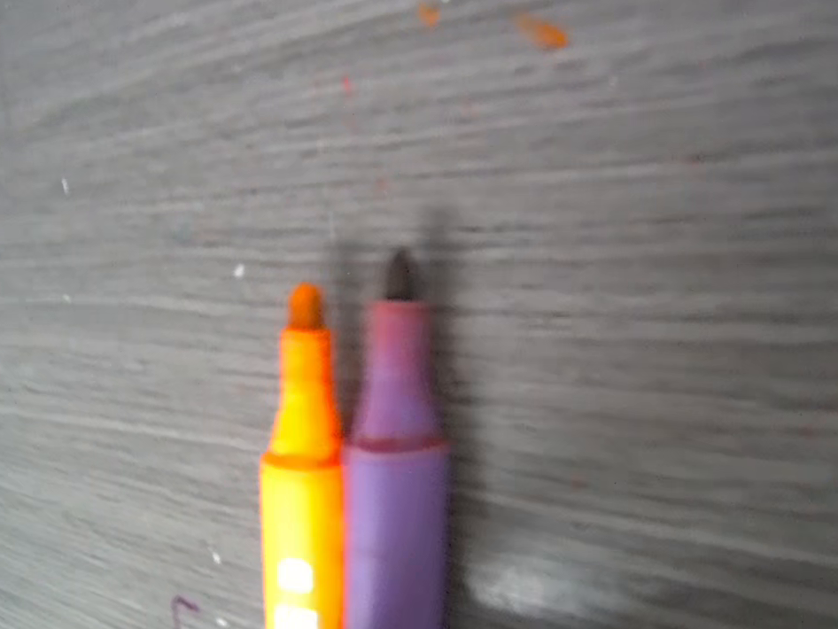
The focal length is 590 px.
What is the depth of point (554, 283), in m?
0.080
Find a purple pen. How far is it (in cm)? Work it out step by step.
Position in the image: (396, 453)
Opposite edges: (345, 578), (444, 578)
Span in pixels = 444 − 345 = 99 px
Real span ≈ 1.5 cm
Depth = focal length × real span ÷ span in pixels = 590 × 1.5 ÷ 99 = 8.9 cm
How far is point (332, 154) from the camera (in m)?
0.093
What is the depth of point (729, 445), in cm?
7.3
